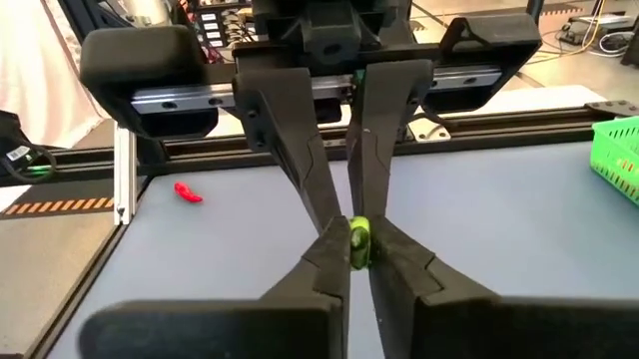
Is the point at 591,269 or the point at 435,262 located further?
the point at 591,269

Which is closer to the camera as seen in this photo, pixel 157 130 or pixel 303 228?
pixel 157 130

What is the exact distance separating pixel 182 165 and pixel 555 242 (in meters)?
0.482

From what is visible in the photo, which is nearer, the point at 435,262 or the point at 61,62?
the point at 435,262

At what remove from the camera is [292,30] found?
132 millimetres

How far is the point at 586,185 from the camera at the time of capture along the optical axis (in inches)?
15.60

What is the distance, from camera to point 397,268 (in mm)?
70

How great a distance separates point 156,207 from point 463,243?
381 mm

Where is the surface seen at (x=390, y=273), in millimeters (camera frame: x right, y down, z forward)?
(16, 22, 74)

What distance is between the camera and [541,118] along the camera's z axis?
50.4 cm

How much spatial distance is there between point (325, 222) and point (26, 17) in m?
2.581

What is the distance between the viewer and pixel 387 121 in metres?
0.132

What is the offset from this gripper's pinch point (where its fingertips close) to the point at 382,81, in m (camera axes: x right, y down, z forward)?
(0.016, -0.059, 0.024)

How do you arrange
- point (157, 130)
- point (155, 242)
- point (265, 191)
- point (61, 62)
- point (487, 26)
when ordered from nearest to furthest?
point (487, 26) → point (157, 130) → point (155, 242) → point (265, 191) → point (61, 62)

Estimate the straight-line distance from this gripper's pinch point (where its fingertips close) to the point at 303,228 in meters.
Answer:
0.273

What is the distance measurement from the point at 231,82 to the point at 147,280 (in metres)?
0.284

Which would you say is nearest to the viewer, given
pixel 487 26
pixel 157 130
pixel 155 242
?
pixel 487 26

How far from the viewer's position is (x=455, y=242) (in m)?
0.343

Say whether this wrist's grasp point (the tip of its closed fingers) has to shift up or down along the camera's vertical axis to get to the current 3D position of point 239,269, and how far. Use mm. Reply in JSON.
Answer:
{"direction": "down", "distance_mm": 77}

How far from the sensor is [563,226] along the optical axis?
348 millimetres

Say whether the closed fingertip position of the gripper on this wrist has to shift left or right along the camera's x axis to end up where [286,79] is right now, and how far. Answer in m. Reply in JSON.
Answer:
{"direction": "left", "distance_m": 0.024}

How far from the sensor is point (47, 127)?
2.003m

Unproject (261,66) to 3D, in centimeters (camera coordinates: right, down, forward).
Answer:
(-2.4, -4.5, 13.1)

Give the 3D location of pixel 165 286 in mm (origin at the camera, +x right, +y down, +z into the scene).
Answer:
(-157, 110, 328)

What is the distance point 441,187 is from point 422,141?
0.089 m

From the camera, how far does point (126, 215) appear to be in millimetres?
409

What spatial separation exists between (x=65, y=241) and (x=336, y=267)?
0.451 m
